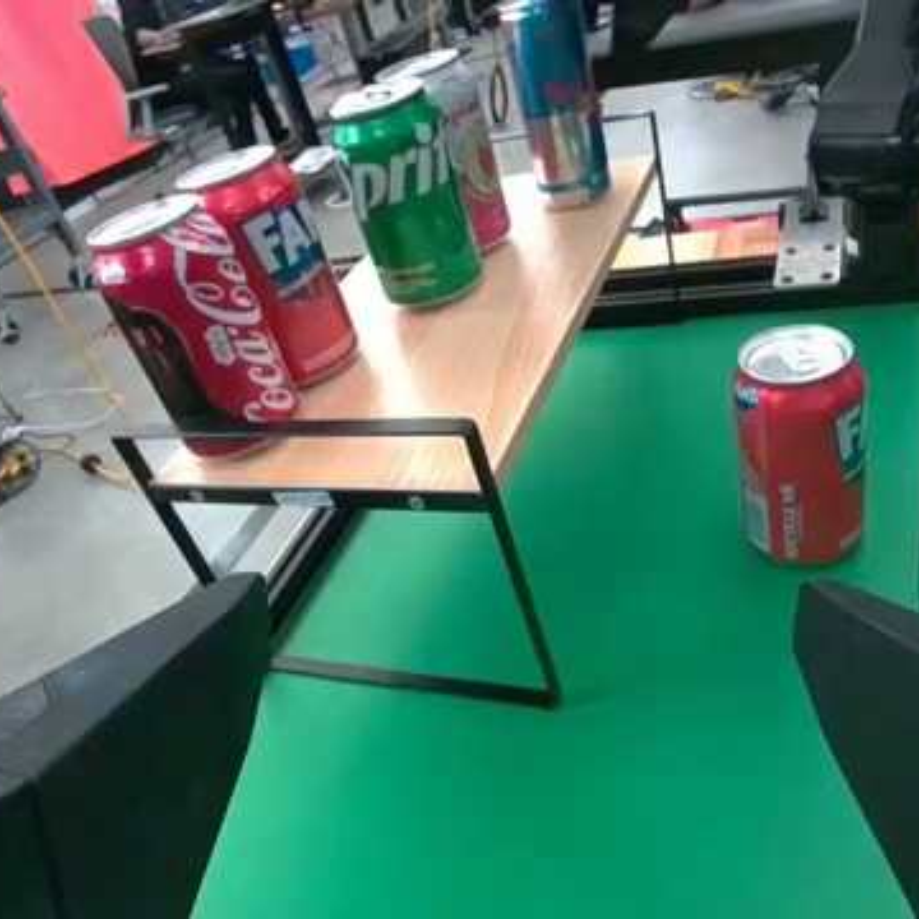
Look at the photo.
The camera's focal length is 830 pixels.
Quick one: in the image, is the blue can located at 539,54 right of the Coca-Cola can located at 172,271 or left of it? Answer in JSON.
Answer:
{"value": "right"}
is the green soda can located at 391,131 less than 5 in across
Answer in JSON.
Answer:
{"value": true}
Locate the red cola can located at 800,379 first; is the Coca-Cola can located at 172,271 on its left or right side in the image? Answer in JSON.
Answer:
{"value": "left"}
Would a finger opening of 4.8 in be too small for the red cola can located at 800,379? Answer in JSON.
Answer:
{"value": false}
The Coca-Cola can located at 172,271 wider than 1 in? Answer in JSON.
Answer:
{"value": true}
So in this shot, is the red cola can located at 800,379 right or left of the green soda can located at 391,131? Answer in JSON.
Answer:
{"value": "right"}
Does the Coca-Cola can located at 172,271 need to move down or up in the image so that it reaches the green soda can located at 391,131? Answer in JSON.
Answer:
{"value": "up"}
